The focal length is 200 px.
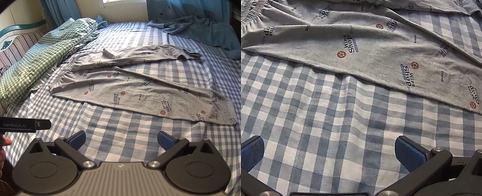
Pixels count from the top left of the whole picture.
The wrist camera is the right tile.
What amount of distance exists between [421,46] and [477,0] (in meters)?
0.413

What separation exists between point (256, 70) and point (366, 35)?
0.224m

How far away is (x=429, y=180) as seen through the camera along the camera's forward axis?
77 mm

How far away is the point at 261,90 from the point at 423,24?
1.296 feet

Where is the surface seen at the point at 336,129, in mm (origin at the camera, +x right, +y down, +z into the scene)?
(-38, 48, 309)

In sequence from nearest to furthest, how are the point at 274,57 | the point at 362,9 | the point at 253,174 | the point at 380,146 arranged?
the point at 253,174, the point at 380,146, the point at 274,57, the point at 362,9

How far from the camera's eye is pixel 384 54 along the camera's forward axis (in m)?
0.390

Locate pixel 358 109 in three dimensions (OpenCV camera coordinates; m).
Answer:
(-0.005, 0.019, 0.324)

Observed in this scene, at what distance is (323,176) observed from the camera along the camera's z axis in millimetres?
273

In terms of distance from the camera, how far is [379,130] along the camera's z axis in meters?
0.324

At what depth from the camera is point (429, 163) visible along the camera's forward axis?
0.087 metres

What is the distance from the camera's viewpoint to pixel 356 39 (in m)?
0.393

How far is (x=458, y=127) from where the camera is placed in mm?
356

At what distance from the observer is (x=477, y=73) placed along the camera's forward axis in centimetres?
42.7

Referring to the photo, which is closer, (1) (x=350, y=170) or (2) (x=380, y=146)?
(1) (x=350, y=170)

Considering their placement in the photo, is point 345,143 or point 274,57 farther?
point 274,57

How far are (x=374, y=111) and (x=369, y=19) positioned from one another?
209 mm

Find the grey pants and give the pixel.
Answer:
[354, 37]
